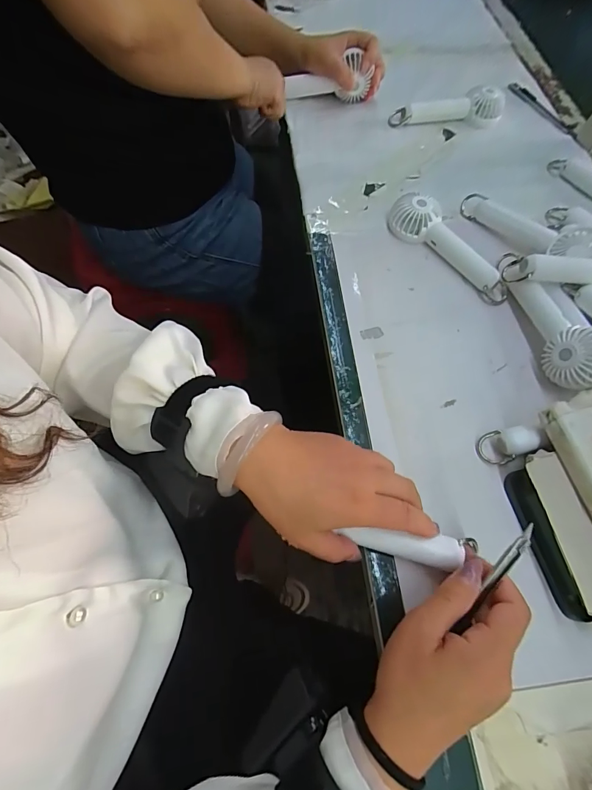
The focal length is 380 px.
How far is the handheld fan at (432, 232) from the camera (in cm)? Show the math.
Endpoints: (389, 210), (506, 294)
Real size ≈ 16.3 cm
Apparent size = √((506 - 389)² + (294 - 210)²) = 144 px
Distance = focal length × real size / apparent size = 380 × 16.3 / 144 = 43.0 cm
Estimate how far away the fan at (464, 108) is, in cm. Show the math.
Endpoints: (393, 111), (503, 111)
Real size ≈ 15.6 cm
Apparent size = 503 - 393 = 110 px
Distance = focal length × real size / apparent size = 380 × 15.6 / 110 = 53.9 cm
